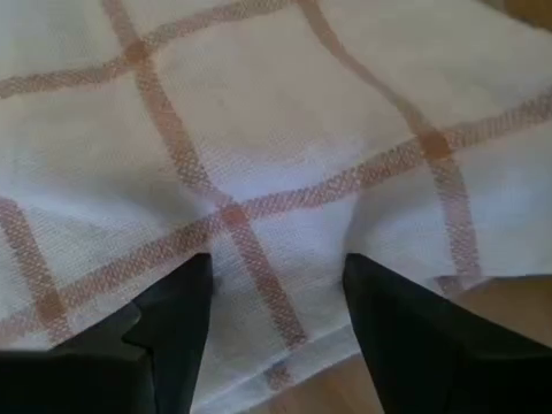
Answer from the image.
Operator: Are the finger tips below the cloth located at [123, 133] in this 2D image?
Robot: Yes.
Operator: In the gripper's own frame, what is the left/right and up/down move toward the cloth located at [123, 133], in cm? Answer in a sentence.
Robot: Aligning the claw with the cloth located at [123, 133] in the end effector's frame takes 4.7 centimetres left and 3.8 centimetres up.
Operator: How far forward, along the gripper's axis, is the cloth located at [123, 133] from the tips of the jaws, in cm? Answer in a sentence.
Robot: Along the tool axis, the cloth located at [123, 133] sits beyond the tool tip by 1.3 centimetres.
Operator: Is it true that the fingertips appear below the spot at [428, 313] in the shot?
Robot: No.
